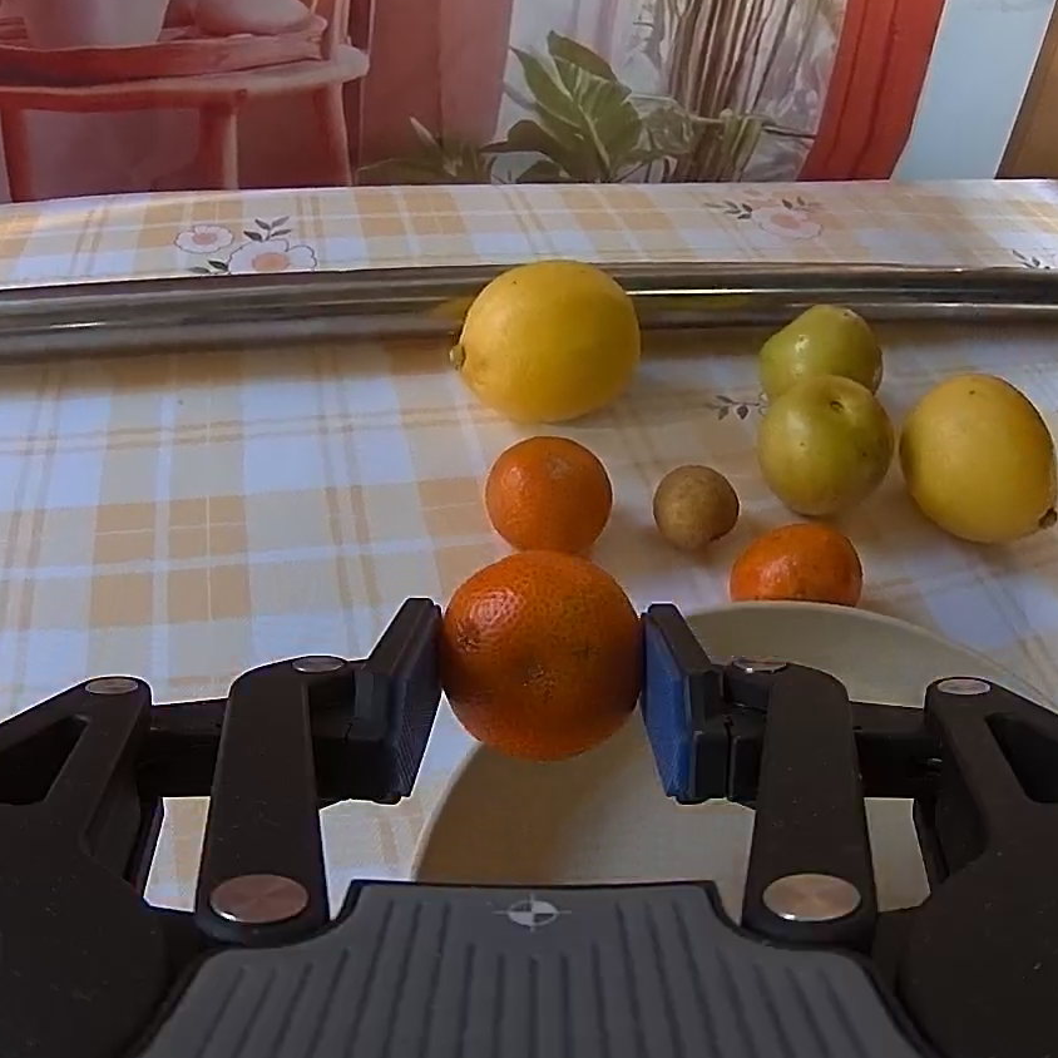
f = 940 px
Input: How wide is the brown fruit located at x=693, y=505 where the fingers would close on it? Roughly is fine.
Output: 3 cm
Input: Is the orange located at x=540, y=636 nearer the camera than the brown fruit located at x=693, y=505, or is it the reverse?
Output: the orange
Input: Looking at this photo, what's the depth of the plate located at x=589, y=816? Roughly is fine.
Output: 21 cm
